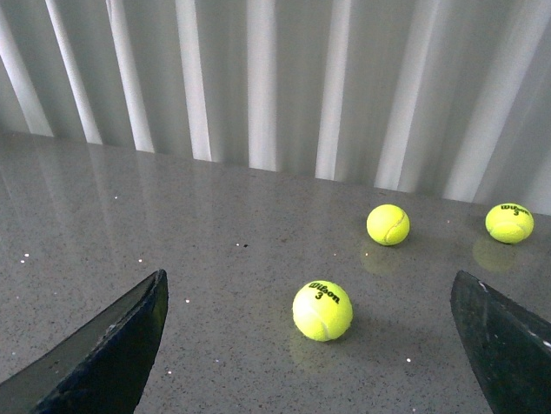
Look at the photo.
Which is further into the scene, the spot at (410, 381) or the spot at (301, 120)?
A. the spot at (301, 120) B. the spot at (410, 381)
A.
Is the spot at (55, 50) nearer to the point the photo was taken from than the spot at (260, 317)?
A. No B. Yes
A.
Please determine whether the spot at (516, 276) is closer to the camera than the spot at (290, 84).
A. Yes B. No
A.
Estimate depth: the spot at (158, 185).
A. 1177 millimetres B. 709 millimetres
B.
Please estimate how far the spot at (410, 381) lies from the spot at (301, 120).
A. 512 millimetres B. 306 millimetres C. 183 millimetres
A.
